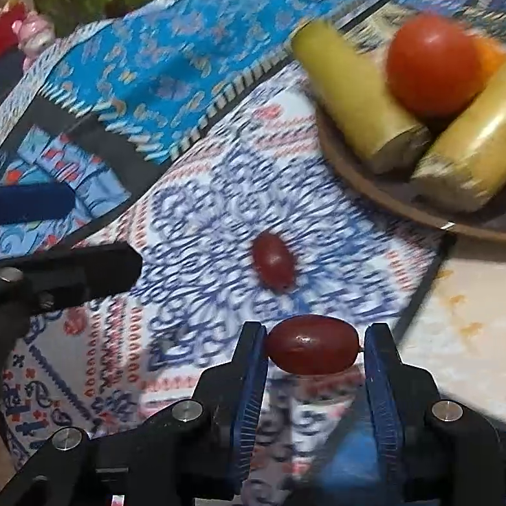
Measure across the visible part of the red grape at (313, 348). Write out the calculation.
True size ≈ 1.9 cm
Edges: (313, 314), (313, 377)
Size in the image = 377 - 314 = 63 px
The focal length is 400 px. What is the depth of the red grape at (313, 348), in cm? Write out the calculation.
Depth = focal length × true size / size in the image = 400 × 1.9 / 63 = 12.1 cm
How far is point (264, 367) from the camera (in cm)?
10.8
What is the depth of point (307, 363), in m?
0.116
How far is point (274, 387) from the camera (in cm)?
14.6
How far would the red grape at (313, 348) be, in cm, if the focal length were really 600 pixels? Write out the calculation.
Depth = focal length × true size / size in the image = 600 × 1.9 / 63 = 18.1 cm
